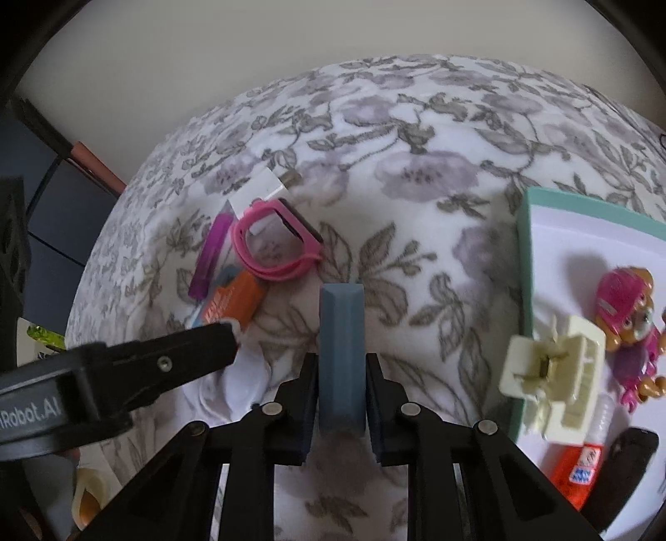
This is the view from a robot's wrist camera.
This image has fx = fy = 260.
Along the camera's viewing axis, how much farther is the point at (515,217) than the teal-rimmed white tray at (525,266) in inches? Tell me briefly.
Just about 1.0 inches.
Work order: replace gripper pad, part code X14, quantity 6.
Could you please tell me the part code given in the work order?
X14
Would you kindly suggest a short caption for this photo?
Robot gripper reaching among small household items
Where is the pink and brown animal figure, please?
In the tray on the right
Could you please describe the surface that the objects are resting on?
They are on a white cloth with a grey and purple floral pattern.
